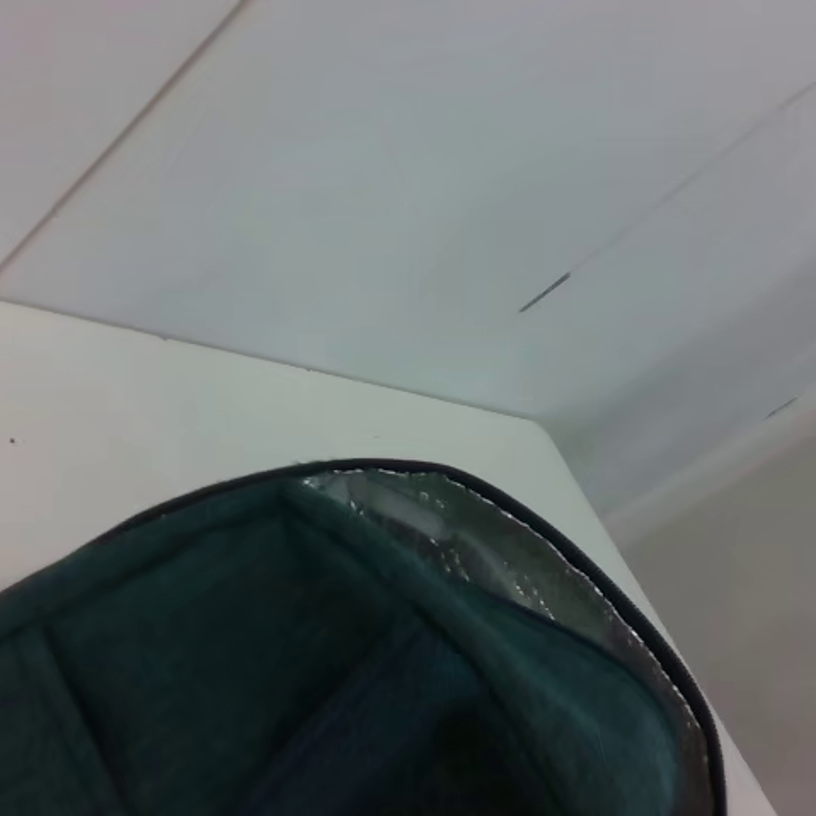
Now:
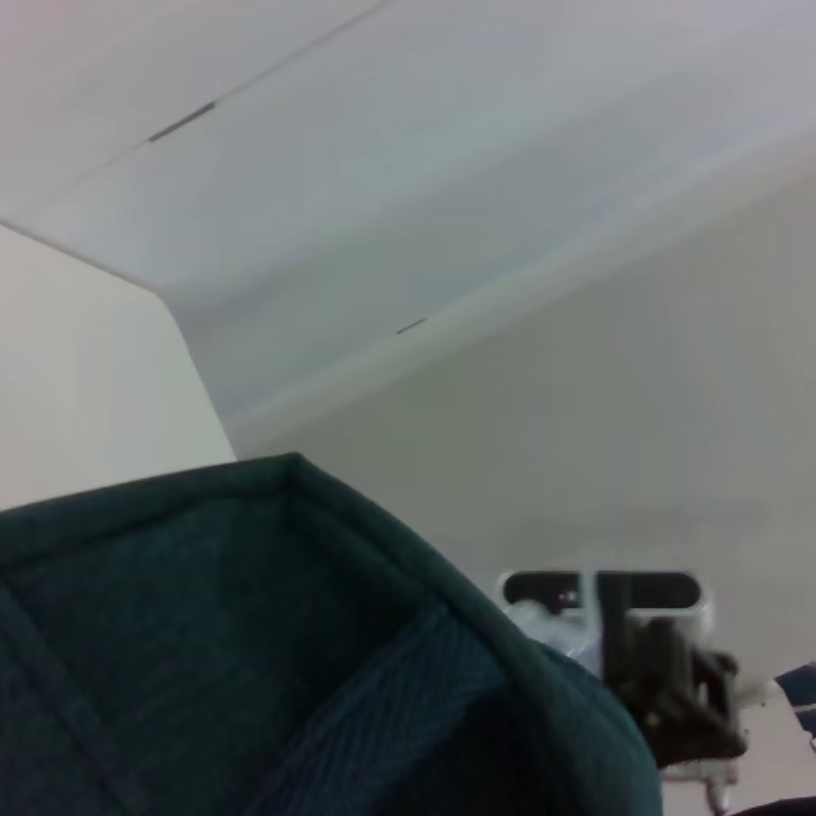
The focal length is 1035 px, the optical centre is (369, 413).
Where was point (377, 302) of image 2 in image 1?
[739, 394]
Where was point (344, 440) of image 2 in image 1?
[727, 524]
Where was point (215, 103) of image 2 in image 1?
[569, 273]
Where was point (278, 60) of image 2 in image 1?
[617, 233]
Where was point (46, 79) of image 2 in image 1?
[444, 289]
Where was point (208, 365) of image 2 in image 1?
[585, 471]
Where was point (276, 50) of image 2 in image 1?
[615, 227]
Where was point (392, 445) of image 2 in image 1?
[779, 525]
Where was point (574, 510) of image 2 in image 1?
out of view
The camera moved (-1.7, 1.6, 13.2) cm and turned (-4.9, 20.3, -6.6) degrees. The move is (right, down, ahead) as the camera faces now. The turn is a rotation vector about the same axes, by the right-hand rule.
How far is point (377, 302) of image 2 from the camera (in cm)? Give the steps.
In image 1: (739, 394)
Lens distortion: small
Without the rotation = (739, 394) rotated by (4.9, -20.3, 6.6) degrees = (364, 328)
Parallax in y = 328 − 302 = 26 px
Pixels from centre = 328 − 413 = -85 px
Depth = (focal length × move down − pixels from centre × move ahead) ÷ parallax = (1035 × 1.6 − (-85) × 13.2) ÷ 26 = (1656 − (-1122)) ÷ 26 = 2778 ÷ 26 = 106.8 cm
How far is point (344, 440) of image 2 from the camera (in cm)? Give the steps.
In image 1: (727, 524)
Lens distortion: small
Without the rotation = (727, 524) rotated by (4.9, -20.3, 6.6) degrees = (337, 448)
Parallax in y = 448 − 440 = 8 px, too small to triangulate
Depth ≈ 150.3 cm
